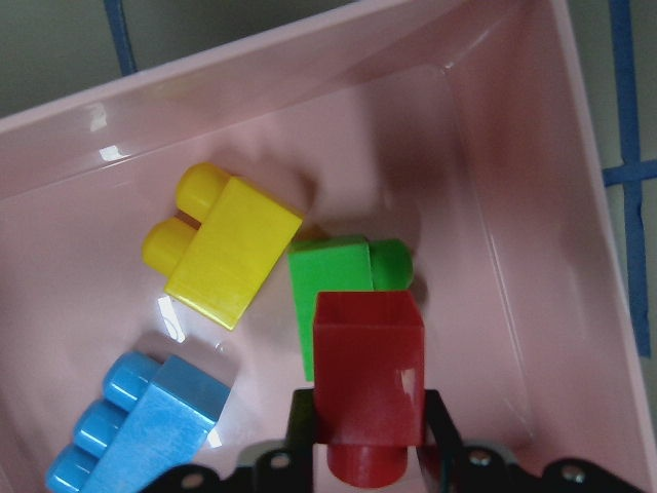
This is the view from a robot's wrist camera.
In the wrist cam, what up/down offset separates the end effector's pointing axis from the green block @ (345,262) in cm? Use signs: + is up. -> 4.4
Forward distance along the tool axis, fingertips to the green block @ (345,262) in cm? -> 6.2
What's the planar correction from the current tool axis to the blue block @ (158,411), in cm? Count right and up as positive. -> (-9.5, -2.9)
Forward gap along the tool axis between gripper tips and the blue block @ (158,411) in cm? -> 6.6
